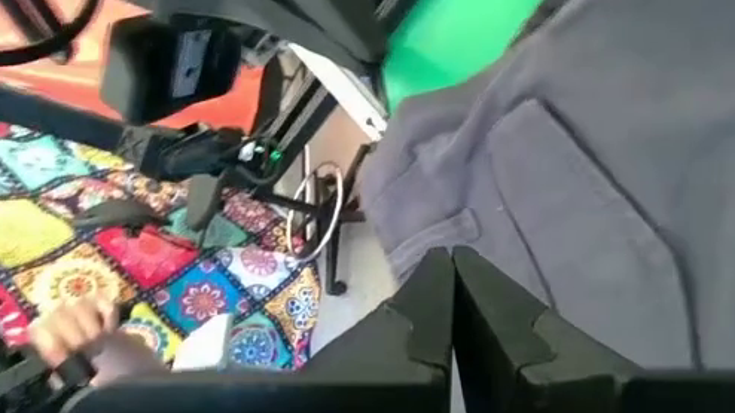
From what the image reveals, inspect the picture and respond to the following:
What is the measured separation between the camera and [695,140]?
141mm

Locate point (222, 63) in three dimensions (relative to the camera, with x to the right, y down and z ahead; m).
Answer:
(-0.065, -0.065, 0.220)

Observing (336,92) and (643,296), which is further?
(336,92)

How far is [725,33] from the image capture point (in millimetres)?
141

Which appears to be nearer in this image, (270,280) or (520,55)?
(520,55)

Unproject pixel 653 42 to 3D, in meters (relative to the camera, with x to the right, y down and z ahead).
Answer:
(0.096, -0.055, 0.153)

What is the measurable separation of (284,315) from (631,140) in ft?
7.21

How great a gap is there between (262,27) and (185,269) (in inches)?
88.81

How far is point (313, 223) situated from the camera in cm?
228.8

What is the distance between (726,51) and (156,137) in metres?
0.58

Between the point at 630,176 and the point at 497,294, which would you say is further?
the point at 630,176

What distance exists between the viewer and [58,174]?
7.934 feet

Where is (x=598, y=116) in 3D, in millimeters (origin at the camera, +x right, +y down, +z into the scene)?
(81, -32, 162)

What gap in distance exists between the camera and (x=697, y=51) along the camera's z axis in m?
0.14

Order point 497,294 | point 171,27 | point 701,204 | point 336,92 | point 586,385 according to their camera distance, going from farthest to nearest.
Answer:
point 336,92, point 171,27, point 701,204, point 497,294, point 586,385

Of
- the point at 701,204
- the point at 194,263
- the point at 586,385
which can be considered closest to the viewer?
the point at 586,385

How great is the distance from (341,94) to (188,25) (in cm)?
26.4

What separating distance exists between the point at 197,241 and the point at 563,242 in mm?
2398

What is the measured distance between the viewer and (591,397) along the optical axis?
4.4 centimetres

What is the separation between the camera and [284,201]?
2179mm

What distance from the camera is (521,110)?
185 mm

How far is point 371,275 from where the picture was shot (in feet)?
6.15
